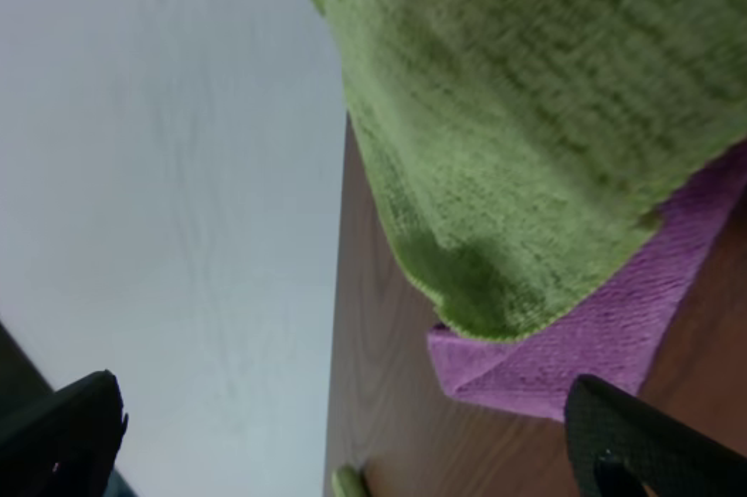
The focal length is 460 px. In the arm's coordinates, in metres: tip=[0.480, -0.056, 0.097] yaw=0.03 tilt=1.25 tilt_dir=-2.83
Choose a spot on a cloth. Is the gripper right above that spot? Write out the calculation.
Cloth: at (513, 377)
Spot straight below the gripper: (712, 291)
Gap right in the picture ≈ -0.023 m
Gap up in the picture ≈ -0.057 m
Picture right, in the arm's axes = (cos(yaw), sin(yaw)) = (cos(0.03), sin(0.03)) = (1.000, 0.030)
Picture up, in the arm's axes = (-sin(yaw), cos(yaw)) = (-0.030, 1.000)
Move = gap right × picture right + gap up × picture up = -0.023 × (1.000, 0.030) + (-0.057) × (-0.030, 1.000) = (-0.021, -0.058) m
Target = tip + move = (0.480, -0.056) + (-0.021, -0.058) = (0.459, -0.114) m
Distance to move = √((-0.021)² + (-0.058)²) = 0.062 m
Lined up (within 0.02 m)? 0.062 ≥ 0.02, so no
